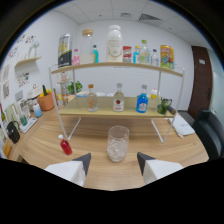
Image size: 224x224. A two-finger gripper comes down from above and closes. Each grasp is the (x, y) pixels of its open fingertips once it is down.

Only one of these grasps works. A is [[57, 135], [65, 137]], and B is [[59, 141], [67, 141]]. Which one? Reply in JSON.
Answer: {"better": "B", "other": "misses"}

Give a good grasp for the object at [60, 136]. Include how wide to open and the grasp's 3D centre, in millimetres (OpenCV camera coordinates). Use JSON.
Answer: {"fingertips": [[58, 143], [67, 139]], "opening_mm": 39, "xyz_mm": [-191, 115, 289]}

